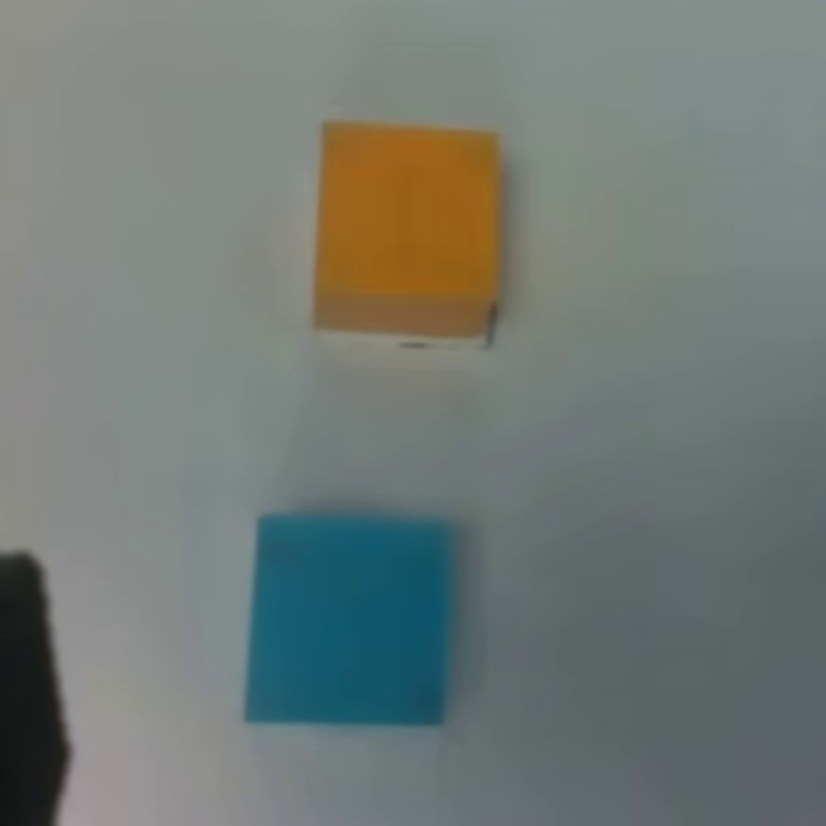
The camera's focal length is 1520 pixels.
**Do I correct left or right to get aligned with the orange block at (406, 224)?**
Left

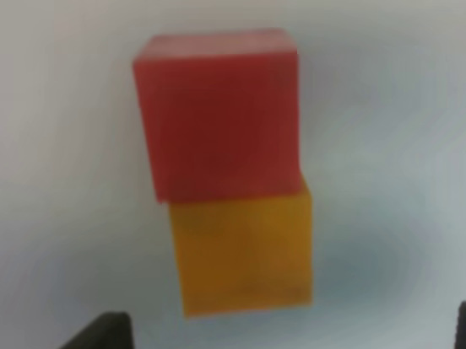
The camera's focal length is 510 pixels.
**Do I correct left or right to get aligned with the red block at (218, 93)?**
Left

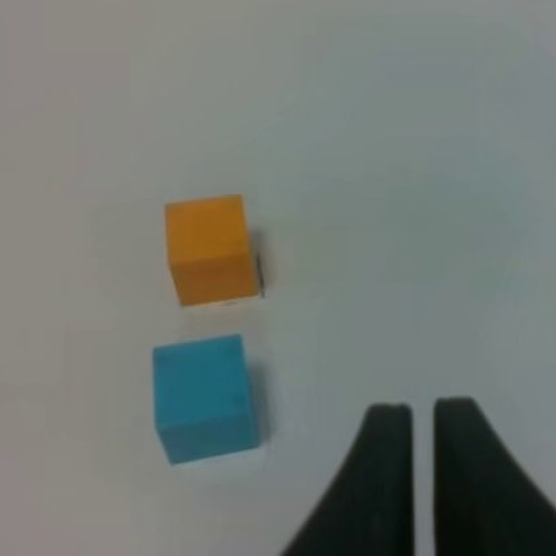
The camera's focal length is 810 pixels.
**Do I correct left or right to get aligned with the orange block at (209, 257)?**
Left

